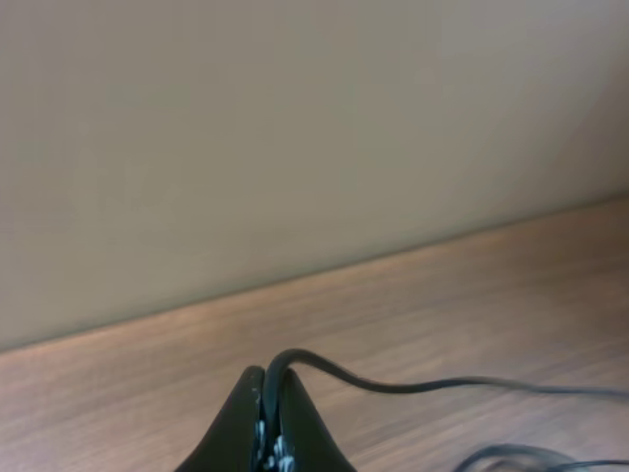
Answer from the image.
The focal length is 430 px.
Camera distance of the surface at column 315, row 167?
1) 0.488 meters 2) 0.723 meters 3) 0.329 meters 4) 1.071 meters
1
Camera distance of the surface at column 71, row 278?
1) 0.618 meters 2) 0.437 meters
2
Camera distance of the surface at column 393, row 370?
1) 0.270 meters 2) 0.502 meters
2
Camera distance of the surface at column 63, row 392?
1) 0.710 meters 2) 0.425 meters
2
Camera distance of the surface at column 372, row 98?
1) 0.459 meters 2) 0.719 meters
1
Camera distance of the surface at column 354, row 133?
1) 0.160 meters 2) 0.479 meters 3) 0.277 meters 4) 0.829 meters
2
